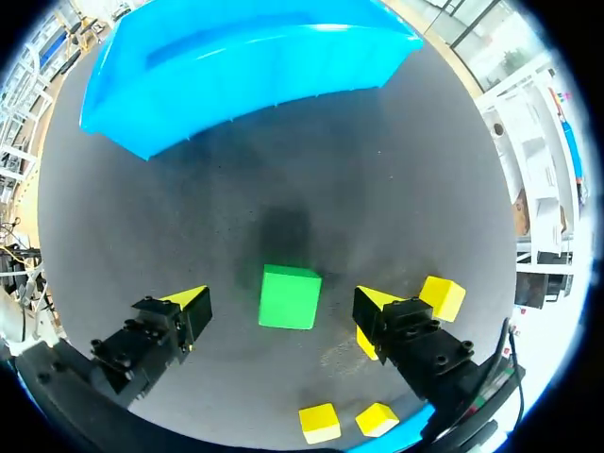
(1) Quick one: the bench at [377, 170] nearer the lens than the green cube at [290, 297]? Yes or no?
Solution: No.
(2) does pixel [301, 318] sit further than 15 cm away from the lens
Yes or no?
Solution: No.
